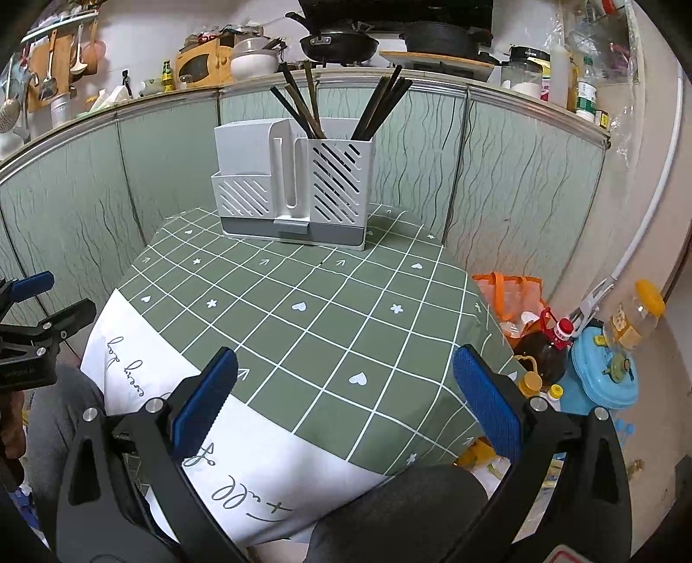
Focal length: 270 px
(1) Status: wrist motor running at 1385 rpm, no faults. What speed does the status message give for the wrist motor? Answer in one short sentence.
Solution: The wrist motor is running at 1385 rpm.
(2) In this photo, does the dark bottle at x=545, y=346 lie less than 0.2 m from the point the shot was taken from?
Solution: No
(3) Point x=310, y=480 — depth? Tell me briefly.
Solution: Roughly 0.16 m from the viewpoint.
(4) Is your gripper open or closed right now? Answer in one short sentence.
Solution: My gripper is open.
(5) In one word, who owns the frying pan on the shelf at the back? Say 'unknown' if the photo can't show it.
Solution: Unknown
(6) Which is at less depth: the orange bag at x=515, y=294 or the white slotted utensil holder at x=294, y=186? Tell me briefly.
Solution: It's the white slotted utensil holder.
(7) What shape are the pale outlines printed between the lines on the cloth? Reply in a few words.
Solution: Small hearts, stars and arrows
